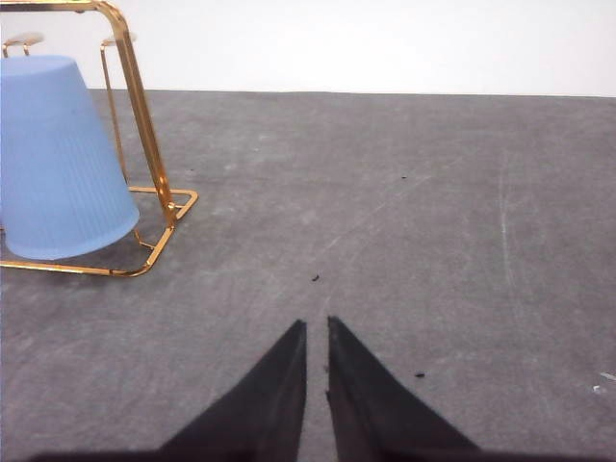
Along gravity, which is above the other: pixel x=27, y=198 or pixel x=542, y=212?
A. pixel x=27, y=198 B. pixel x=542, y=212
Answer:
A
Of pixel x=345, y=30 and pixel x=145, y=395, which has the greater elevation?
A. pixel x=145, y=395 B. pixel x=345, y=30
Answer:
B
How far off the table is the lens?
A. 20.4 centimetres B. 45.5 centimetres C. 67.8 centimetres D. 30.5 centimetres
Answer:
A
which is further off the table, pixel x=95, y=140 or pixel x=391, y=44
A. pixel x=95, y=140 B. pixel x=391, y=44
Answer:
A
